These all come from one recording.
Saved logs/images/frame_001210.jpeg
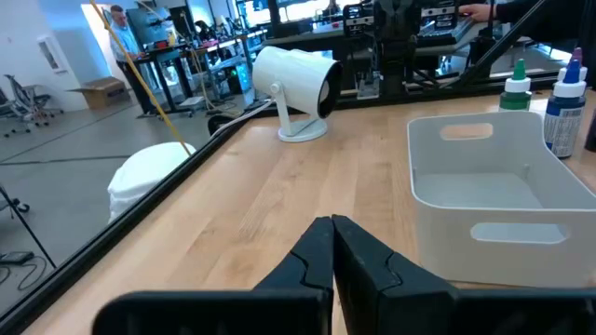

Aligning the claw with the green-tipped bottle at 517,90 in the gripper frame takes 287 millimetres to the right and 19 millimetres up.
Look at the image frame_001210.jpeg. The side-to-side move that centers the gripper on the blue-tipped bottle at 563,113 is 313 millimetres to the right.
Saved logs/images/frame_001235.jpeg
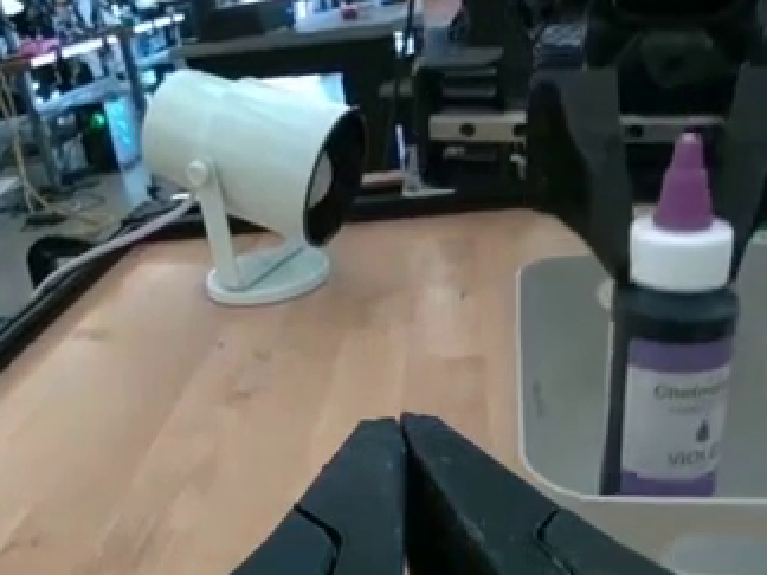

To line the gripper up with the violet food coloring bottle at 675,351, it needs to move 91 millimetres to the right.
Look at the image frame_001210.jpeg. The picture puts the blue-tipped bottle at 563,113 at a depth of 367 millimetres.
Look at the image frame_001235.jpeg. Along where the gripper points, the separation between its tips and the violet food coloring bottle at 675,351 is 104 millimetres.
